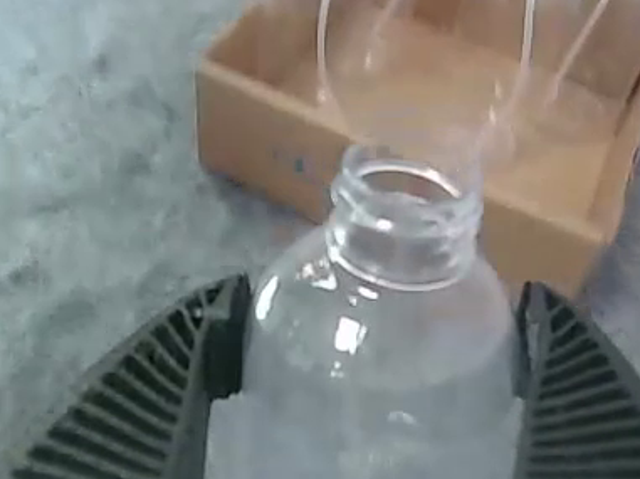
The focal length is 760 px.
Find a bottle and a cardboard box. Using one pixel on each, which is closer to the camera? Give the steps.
Bottle: pixel (380, 392), depth ≈ 11.2 cm
Cardboard box: pixel (261, 143), depth ≈ 28.5 cm
Depths: 11.2 < 28.5
Closer to the camera: bottle
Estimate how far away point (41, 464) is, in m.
0.083
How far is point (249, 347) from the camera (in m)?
0.120
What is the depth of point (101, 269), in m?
0.275
